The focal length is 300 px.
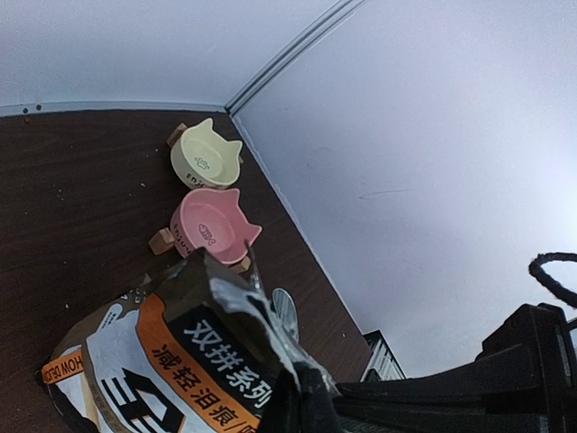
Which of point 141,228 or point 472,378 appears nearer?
point 472,378

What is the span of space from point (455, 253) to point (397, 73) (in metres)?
0.419

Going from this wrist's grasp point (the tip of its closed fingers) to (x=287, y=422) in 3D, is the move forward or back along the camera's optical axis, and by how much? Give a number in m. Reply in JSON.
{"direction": "back", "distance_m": 0.030}

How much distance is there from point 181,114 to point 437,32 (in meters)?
0.577

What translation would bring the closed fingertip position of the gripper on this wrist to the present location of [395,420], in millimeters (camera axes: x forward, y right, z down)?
(-11, 32, 12)

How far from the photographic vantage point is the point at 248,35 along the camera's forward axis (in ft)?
1.742

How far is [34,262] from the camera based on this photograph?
25.7cm

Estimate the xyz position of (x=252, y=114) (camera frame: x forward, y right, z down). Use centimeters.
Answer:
(74.9, -11.3, -29.0)

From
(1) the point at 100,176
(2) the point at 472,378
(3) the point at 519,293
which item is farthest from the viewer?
(3) the point at 519,293

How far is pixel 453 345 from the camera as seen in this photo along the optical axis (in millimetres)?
669

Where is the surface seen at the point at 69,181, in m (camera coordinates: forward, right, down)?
(0.334, -0.311, -0.060)

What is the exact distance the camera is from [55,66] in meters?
0.305

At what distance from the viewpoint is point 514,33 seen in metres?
0.432

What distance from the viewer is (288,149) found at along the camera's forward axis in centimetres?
73.3

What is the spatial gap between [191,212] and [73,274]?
0.204 metres

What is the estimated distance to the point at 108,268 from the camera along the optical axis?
13.07 inches

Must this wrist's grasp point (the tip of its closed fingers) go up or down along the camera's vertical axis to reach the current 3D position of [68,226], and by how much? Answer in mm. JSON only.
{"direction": "up", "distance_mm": 51}

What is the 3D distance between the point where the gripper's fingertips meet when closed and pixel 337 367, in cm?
53.9

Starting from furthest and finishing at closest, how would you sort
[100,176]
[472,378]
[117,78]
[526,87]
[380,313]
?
[380,313]
[526,87]
[117,78]
[100,176]
[472,378]

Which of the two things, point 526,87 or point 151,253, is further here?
point 526,87

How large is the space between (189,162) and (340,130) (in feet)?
1.183

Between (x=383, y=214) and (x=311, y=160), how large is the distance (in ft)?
0.700

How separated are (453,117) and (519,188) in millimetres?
208

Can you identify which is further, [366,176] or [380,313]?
[380,313]

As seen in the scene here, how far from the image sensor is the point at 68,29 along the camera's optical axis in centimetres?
27.0

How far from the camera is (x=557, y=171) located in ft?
1.541

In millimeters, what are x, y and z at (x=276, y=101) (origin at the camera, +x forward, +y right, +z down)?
(713, -50, -309)
